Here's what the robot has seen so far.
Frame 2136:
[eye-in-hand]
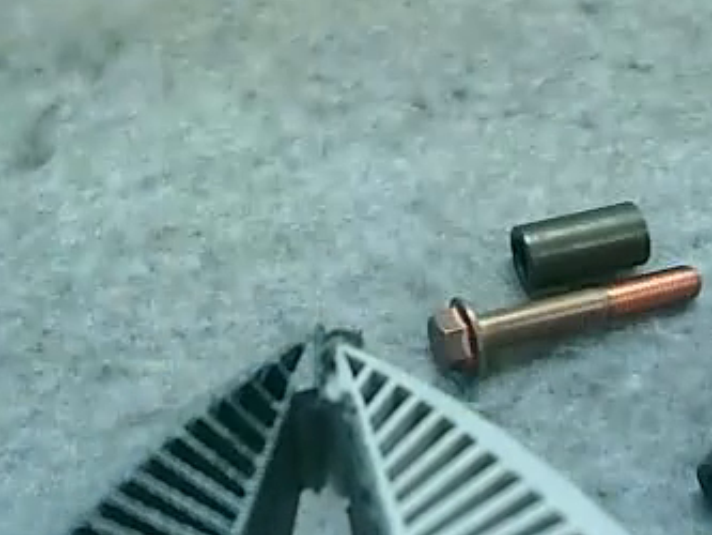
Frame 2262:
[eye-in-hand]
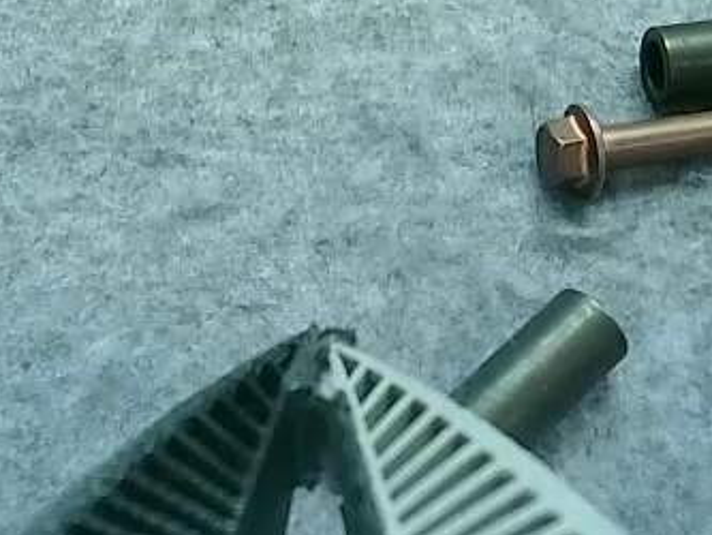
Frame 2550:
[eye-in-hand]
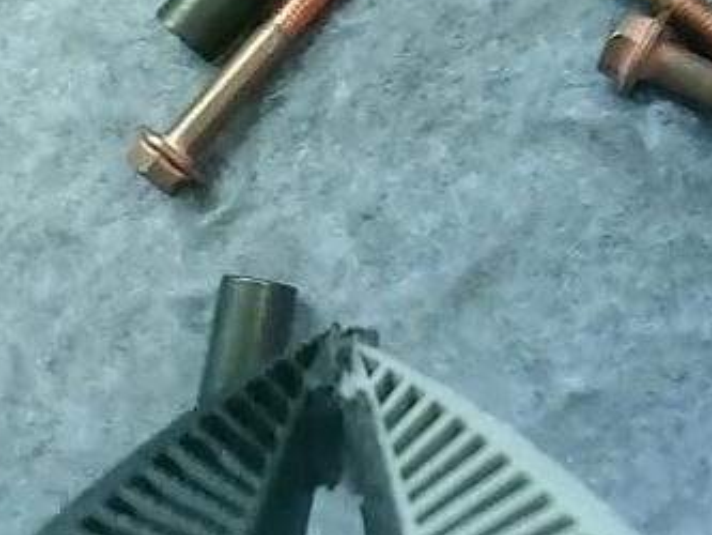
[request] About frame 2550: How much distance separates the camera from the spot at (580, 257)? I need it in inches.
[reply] 8.4 in.
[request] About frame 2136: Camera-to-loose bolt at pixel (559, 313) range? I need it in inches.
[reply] 9.9 in.
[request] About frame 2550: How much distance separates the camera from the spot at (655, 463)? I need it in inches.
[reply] 8.1 in.
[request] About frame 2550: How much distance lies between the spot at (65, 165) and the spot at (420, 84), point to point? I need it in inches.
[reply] 3.7 in.
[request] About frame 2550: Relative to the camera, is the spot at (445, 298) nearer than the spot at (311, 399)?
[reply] No.
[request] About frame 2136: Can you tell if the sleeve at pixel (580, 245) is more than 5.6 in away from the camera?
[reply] Yes.
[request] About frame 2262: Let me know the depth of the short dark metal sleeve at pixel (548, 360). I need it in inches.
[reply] 7.2 in.
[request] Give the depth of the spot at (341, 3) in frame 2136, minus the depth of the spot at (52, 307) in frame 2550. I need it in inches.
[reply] 3.4 in.
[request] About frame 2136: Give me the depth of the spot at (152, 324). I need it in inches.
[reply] 10.3 in.
